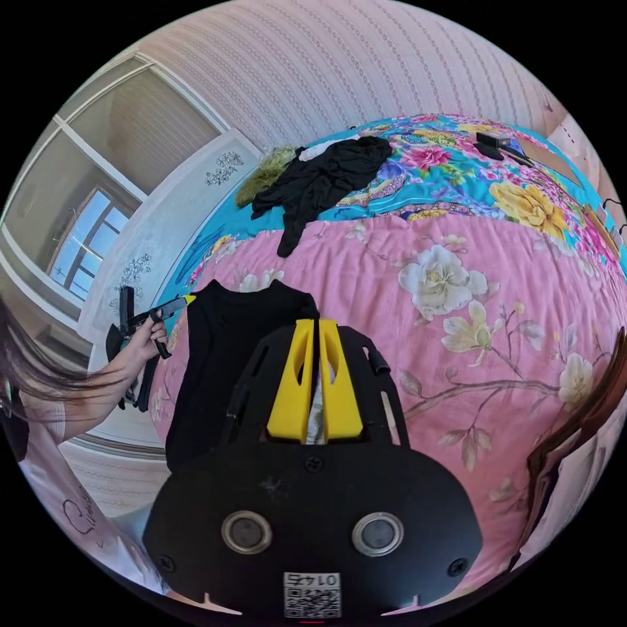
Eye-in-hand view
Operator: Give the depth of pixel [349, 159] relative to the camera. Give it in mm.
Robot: 432 mm
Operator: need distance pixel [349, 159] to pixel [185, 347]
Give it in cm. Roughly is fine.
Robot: 79 cm
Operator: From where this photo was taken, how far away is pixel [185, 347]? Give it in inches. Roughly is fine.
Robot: 20 in
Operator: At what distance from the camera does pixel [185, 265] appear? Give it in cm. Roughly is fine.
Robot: 92 cm
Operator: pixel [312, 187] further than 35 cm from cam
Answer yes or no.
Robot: yes
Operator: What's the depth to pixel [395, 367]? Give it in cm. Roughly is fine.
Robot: 21 cm
